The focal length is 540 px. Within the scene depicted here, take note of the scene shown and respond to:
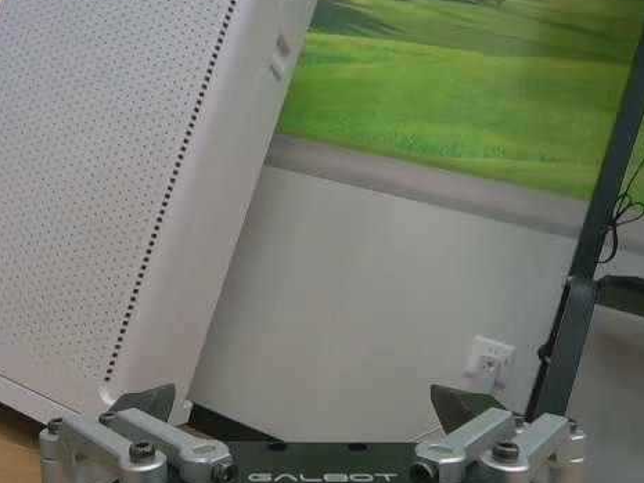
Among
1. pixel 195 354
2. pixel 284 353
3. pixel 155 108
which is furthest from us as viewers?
pixel 284 353

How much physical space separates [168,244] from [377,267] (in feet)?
1.778

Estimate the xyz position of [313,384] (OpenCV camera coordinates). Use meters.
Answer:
(-0.021, 0.335, 1.256)

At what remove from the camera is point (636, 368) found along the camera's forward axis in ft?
3.643

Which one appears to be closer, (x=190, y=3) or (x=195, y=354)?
(x=190, y=3)

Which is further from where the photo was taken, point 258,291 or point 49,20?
point 258,291

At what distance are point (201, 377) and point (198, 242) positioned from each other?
488 millimetres

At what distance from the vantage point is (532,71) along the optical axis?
1262 millimetres

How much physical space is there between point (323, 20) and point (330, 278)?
26.08 inches

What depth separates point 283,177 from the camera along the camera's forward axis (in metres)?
1.361

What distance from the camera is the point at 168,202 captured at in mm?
886

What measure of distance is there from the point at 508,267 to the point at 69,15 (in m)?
1.016

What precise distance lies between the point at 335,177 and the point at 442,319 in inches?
16.39

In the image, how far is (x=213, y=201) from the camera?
0.987 meters

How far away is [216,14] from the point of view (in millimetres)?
921

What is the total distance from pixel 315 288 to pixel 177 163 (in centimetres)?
51.9

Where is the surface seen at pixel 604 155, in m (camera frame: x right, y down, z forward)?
(0.534, -0.162, 1.083)

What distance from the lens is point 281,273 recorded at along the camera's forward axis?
52.00 inches

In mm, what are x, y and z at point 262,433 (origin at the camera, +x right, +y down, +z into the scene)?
(-142, 457, 1253)

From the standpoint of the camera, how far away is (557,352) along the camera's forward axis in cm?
91.2

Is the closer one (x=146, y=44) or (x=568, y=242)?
(x=146, y=44)

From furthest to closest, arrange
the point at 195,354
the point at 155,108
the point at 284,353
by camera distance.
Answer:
the point at 284,353 > the point at 195,354 > the point at 155,108

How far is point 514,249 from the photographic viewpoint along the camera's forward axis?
3.949ft
